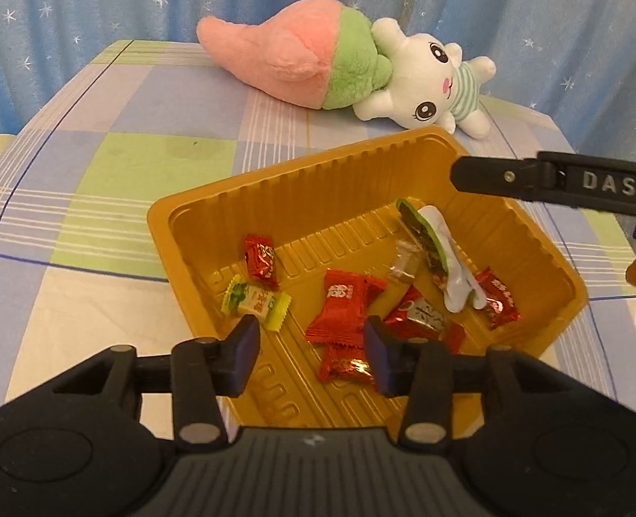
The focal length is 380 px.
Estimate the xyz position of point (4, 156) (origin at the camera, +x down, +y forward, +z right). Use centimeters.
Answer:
(-10.6, 31.3, -35.2)

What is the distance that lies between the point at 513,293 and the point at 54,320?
37.7cm

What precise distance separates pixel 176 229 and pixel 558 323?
27.6 centimetres

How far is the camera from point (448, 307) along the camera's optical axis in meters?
0.280

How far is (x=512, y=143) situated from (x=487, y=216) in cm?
26.0

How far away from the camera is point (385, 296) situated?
0.299m

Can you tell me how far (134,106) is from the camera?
0.399 metres

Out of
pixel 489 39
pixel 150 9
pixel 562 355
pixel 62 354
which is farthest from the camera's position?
pixel 489 39

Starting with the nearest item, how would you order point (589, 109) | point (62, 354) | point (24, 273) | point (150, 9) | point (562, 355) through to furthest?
point (62, 354)
point (24, 273)
point (562, 355)
point (150, 9)
point (589, 109)

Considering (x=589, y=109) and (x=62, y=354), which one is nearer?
(x=62, y=354)

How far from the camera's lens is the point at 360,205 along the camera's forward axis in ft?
1.099

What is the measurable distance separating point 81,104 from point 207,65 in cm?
18.9

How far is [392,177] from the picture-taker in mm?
338

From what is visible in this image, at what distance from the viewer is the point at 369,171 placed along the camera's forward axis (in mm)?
316

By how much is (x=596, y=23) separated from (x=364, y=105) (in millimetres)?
610

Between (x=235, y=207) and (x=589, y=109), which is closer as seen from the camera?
(x=235, y=207)

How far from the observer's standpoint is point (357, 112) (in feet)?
1.411

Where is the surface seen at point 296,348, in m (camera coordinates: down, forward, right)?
(0.063, 0.264, -0.015)

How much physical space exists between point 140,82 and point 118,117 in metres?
0.088

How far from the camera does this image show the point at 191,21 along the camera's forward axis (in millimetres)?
539

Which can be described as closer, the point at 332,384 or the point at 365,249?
the point at 332,384

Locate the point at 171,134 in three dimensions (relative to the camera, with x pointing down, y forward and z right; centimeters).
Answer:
(-13.1, 37.7, -15.7)

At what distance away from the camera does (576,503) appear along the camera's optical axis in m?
0.039
